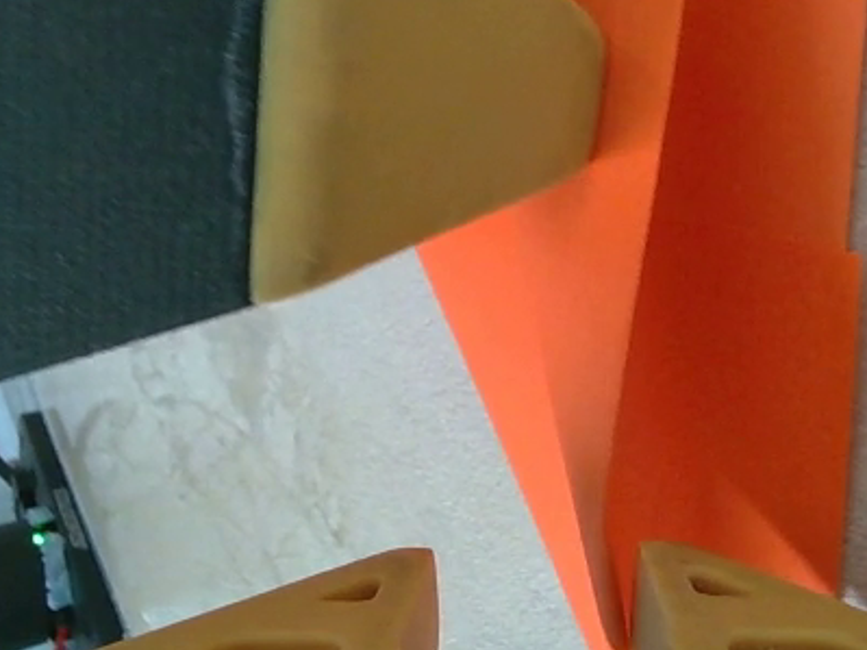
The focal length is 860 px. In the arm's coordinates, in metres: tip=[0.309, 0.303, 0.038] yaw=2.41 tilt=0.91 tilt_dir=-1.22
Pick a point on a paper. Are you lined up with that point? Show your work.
Paper: at (655, 314)
Where the gripper would land if lowered straight down: (685, 527)
Gap right in the picture ≈ -0.006 m
Gap up in the picture ≈ 0.027 m
Picture right, in the arm's axes = (cos(yaw), sin(yaw)) = (cos(2.41), sin(2.41)) = (-0.744, 0.668)
Picture up, in the arm's axes = (-sin(yaw), cos(yaw)) = (-0.668, -0.744)
Move = gap right × picture right + gap up × picture up = -0.006 × (-0.744, 0.668) + 0.027 × (-0.668, -0.744) = (-0.014, -0.024) m
Goal = tip + move = (0.309, 0.303) + (-0.014, -0.024) = (0.295, 0.279) m
Distance to move = √((-0.014)² + (-0.024)²) = 0.028 m
Lined up (within 0.02 m)? 0.028 ≥ 0.02, so no
